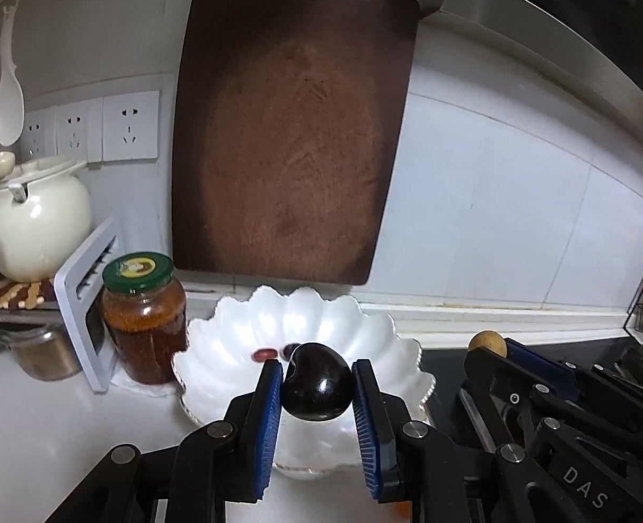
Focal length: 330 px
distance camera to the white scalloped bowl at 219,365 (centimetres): 37.0
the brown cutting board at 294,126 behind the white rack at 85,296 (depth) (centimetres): 7.4
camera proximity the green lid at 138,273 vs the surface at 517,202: green lid at 138,273
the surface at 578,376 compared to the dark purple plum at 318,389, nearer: dark purple plum at 318,389
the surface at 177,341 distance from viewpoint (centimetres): 33.7
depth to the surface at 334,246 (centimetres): 42.1
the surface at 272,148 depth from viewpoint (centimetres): 36.1
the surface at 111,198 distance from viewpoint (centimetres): 38.6
